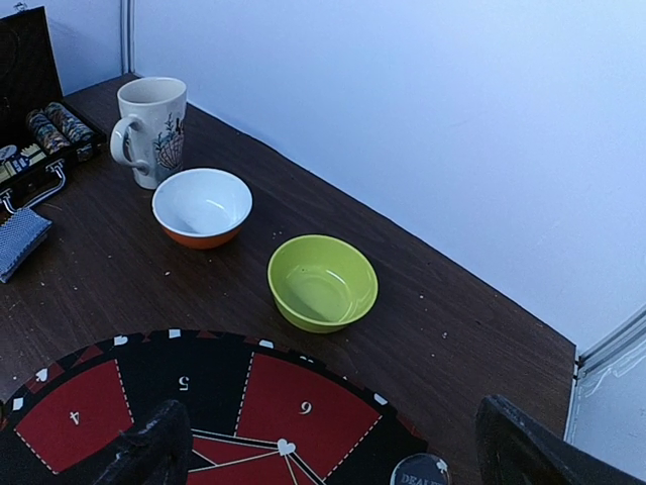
[request] How far apart are the spot at pixel (97, 421) and the dealer disc at (419, 472) in real space, point to point? Answer in cm.
[reply] 29.7 cm.
[request] What depth does the camera see the dealer disc at (419, 472) at? Answer in cm.
[reply] 26.1 cm.
[request] What's the z-distance of the spot at pixel (264, 371) from the camera? Answer in cm.
[reply] 31.0 cm.
[request] If you stretched a string from the spot at pixel (264, 371) straight to the spot at pixel (62, 424), how long would it be? Answer in cm.
[reply] 20.7 cm.
[request] What's the distance from my viewpoint to the spot at pixel (571, 76)? Answer in cm.
[reply] 28.4 cm.
[request] In this photo, does the spot at pixel (585, 180) lie less than 60 cm from the point the shot was taken from?
[reply] Yep.
[request] From this vantage point, how far off is the spot at pixel (103, 114)? Answer in cm.
[reply] 54.8 cm.
[request] Say whether the spot at pixel (515, 203) sits closer to the lens than the spot at pixel (62, 424) does.
[reply] Nope.
